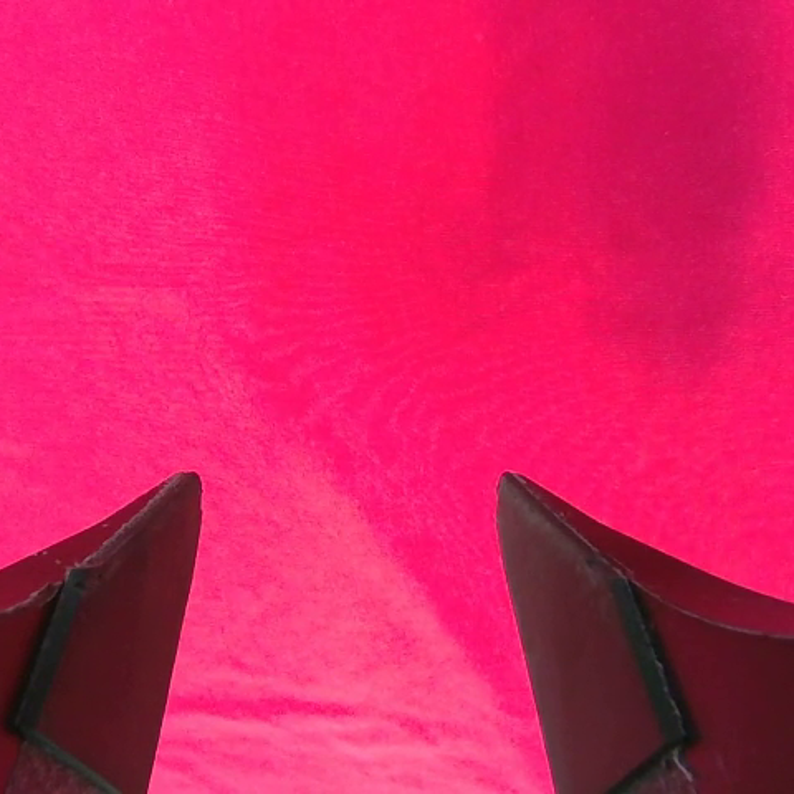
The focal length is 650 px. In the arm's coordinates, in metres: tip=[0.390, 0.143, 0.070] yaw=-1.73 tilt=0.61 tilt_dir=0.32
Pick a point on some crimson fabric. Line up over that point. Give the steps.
Crimson fabric: at (353, 260)
Where the gripper would land: (404, 409)
Offset right in the picture ≈ -0.015 m
Offset up in the picture ≈ 0.045 m
Picture right, in the arm's axes = (cos(yaw), sin(yaw)) = (cos(-1.73), sin(-1.73)) = (-0.159, -0.987)
Picture up, in the arm's axes = (-sin(yaw), cos(yaw)) = (0.987, -0.159)
Move = offset right · picture right + offset up · picture up = -0.015 · (-0.159, -0.987) + 0.045 · (0.987, -0.159) = (0.047, 0.008) m
Target = tip + move = (0.390, 0.143) + (0.047, 0.008) = (0.437, 0.151) m
Length of the move = √(0.047² + 0.008²) = 0.048 m
Lined up before moving (within 0.02 m)? 0.048 ≥ 0.02, so no
